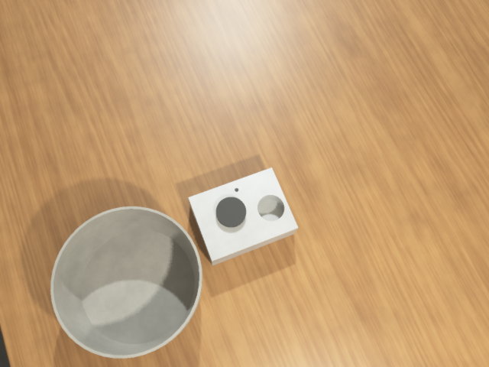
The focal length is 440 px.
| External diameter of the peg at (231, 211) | 4.3 cm |
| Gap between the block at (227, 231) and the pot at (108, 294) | 1.6 cm |
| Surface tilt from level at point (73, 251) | 85° |
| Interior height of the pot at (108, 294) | 8.0 cm |
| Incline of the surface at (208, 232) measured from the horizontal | 0° |
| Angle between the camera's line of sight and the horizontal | 71° |
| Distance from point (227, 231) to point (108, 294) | 19.2 cm |
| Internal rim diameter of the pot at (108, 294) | 18.2 cm |
